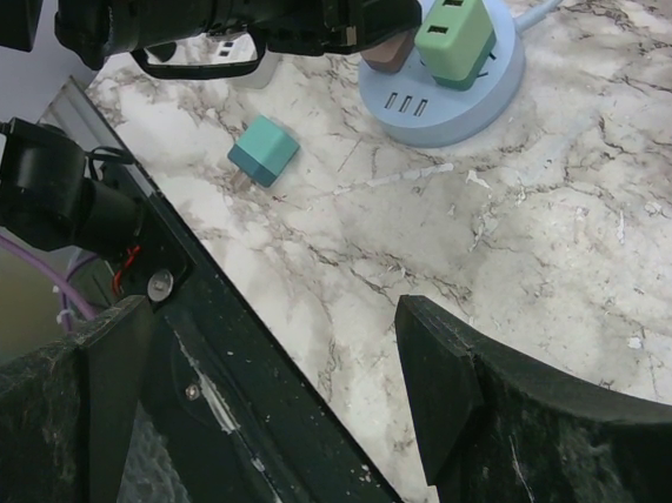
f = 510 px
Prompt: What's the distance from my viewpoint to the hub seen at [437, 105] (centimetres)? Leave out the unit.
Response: 33.4

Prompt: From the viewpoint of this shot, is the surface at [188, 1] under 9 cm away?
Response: no

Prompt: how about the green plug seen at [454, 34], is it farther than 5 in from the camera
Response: yes

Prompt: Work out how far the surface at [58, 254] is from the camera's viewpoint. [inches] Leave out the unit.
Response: 21.2

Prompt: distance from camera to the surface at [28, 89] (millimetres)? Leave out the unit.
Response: 622

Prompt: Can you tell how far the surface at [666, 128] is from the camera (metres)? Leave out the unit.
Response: 0.292

